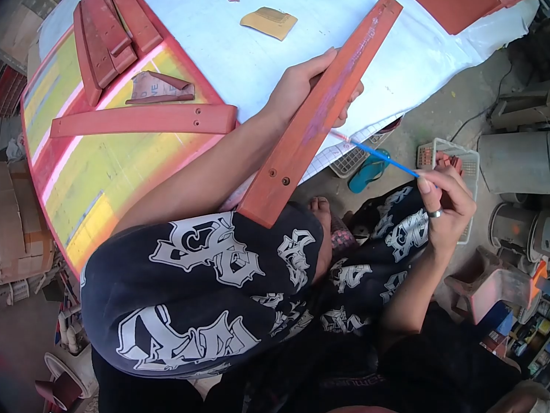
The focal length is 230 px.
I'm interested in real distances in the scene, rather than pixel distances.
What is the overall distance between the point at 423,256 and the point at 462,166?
3.385ft

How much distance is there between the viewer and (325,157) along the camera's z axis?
0.903 feet

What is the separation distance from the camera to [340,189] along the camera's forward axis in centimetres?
100.8

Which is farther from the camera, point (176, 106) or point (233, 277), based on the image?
point (176, 106)

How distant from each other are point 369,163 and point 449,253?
78.0 cm

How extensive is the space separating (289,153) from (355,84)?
10.8 cm

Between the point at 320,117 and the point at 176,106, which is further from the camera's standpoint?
the point at 176,106

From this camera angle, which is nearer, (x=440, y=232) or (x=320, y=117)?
(x=320, y=117)

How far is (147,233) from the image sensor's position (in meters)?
0.15

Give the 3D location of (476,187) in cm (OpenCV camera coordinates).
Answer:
(102.1, -9.3, 81.1)

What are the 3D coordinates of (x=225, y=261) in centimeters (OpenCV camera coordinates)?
(-4.5, 4.8, 19.5)

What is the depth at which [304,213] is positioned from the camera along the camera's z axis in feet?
1.16

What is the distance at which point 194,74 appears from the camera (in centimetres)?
25.0

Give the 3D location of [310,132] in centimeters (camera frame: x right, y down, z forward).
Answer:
(3.3, -6.8, 20.1)

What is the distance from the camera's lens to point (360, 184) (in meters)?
0.99

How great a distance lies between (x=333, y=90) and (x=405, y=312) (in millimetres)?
358

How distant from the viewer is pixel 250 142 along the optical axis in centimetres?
21.8

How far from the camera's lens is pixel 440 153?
0.87m

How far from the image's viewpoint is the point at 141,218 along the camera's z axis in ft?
0.69

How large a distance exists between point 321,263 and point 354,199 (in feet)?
2.10

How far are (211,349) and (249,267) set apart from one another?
0.309 feet
